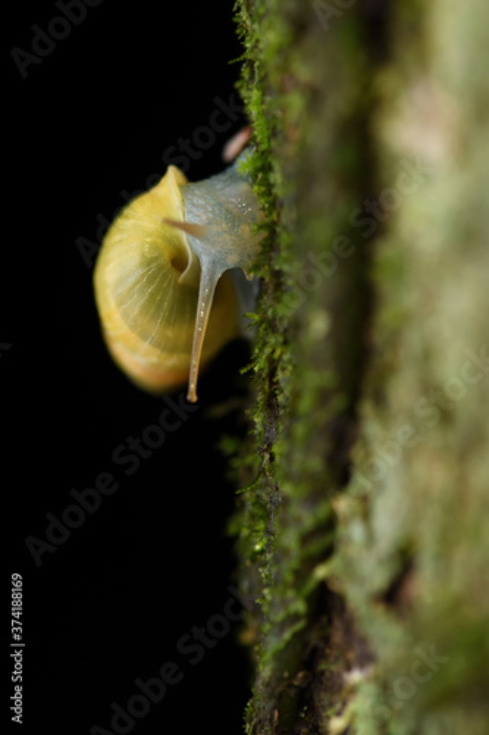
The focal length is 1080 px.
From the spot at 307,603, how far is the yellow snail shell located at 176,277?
In the real scene, the spot at 307,603 and the yellow snail shell located at 176,277 are separated by 37 millimetres, point to point.

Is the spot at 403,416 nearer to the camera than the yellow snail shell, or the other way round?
Weighing the yellow snail shell against the spot at 403,416 for camera distance, the nearer is the spot at 403,416.

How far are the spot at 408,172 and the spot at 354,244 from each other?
Measured in 3D, the distance from the spot at 408,172 to the spot at 354,244 is 5 millimetres.

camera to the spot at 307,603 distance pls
In this image, the depth of the spot at 307,603 is roughly 70 millimetres.

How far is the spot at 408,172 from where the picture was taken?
The image puts the spot at 408,172 at a depth of 64 millimetres.

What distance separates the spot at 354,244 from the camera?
In this image, the depth of the spot at 354,244 is roughly 66 millimetres.

